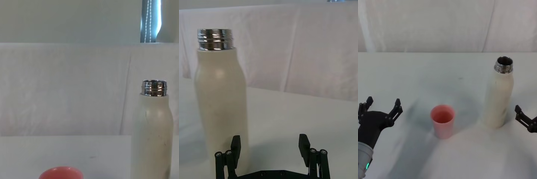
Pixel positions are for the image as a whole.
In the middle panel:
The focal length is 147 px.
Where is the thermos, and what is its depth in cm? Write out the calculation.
Location: (219, 101)
Endpoints: (198, 104), (245, 99)
Apparent span = √((245 − 198)² + (104 − 99)²) = 47 px
Physical span ≈ 6.5 cm
Depth = focal length × physical span / apparent span = 147 × 6.5 / 47 = 20.3 cm
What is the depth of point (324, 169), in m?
0.131
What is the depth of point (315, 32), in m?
0.499
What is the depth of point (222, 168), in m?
0.134
